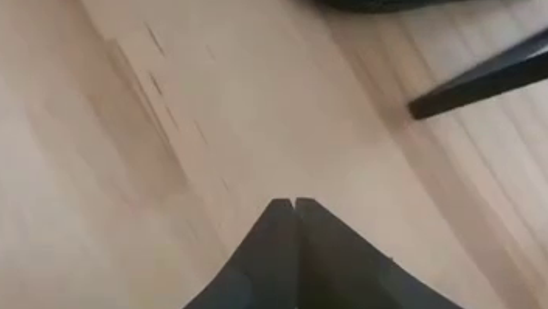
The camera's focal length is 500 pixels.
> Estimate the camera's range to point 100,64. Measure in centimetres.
21.0 centimetres
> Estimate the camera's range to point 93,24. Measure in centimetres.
21.3 centimetres
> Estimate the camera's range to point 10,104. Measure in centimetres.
19.0 centimetres
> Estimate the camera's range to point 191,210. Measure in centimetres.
21.0 centimetres
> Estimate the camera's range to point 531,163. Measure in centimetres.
30.8 centimetres
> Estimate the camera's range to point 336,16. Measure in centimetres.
27.4 centimetres
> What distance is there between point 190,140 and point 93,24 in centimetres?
6.6 centimetres
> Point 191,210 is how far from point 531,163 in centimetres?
21.3 centimetres
